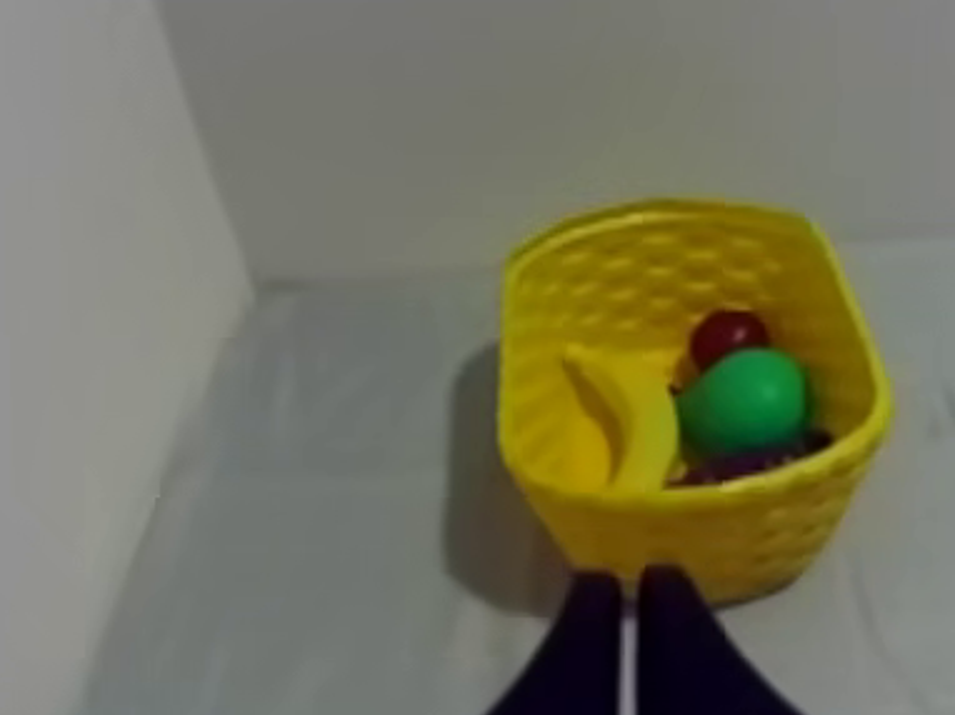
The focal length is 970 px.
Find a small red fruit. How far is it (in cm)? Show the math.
Location: (728, 333)
Edge pixels: (691, 348), (761, 320)
Size in pixels = sqrt((761 - 691)^2 + (348 - 320)^2) = 75 px
True size ≈ 4.6 cm
Depth = focal length * true size / size in pixels = 970 * 4.6 / 75 = 59.5 cm
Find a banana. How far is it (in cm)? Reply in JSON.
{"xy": [628, 421], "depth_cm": 55.0}
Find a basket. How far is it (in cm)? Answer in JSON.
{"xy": [711, 548], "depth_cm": 43.0}
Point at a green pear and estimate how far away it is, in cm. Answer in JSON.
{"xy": [746, 396], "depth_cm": 51.8}
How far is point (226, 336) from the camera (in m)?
0.701
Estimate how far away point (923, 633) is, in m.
0.448
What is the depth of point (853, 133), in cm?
66.7
